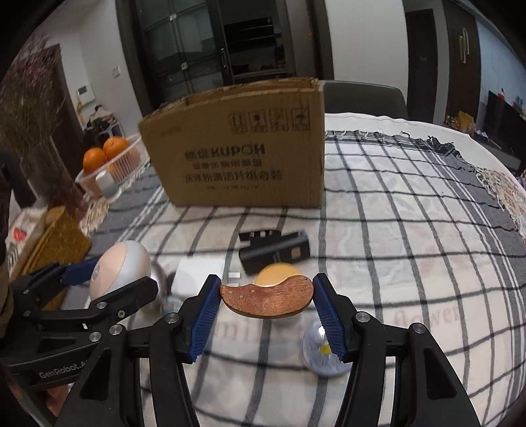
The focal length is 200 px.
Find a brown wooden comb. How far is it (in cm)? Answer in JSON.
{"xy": [287, 298], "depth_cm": 10.8}
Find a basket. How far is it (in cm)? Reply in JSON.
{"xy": [132, 159], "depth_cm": 44.3}
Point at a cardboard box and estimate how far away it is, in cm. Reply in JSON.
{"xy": [249, 144], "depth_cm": 20.3}
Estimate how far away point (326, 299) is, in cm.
9.3
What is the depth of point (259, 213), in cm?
27.0
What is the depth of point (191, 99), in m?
0.29
